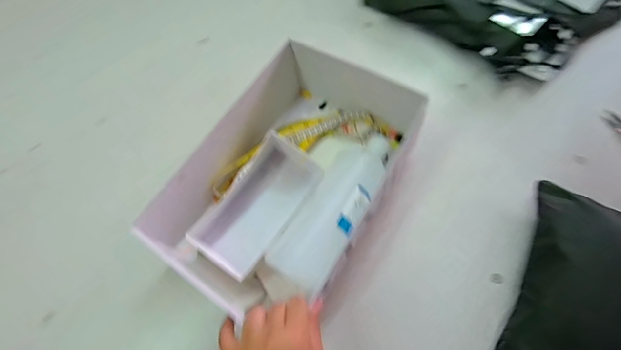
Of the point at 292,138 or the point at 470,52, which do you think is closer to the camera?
the point at 292,138

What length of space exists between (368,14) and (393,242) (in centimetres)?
45.3

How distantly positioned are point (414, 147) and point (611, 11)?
49.4cm

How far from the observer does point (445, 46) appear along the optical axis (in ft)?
2.022

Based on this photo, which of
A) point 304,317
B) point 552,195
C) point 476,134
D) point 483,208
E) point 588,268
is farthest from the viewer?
point 476,134

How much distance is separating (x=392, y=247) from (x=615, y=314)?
10.93 inches

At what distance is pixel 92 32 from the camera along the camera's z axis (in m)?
0.719

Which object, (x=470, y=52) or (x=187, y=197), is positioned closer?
(x=187, y=197)

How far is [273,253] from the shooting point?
390 mm

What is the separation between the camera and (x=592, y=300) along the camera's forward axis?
419 millimetres

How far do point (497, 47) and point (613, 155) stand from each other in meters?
0.263

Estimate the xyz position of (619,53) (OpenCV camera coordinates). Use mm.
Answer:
(591, -233, 632)

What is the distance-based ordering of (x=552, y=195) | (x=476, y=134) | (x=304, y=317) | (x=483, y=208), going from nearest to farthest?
(x=304, y=317), (x=552, y=195), (x=483, y=208), (x=476, y=134)

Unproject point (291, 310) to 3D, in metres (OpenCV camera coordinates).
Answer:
(-0.019, 0.134, 0.328)

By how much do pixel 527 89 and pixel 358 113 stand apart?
1.020 ft

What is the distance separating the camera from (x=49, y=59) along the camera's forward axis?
0.680 metres

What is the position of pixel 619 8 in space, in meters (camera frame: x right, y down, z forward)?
(0.589, -0.317, 0.631)

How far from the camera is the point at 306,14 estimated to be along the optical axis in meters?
0.708

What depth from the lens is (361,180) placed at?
420mm

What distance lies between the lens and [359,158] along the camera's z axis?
43.7cm

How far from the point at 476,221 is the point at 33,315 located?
709 mm

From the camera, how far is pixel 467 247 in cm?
50.5

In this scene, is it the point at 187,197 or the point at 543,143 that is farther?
the point at 543,143
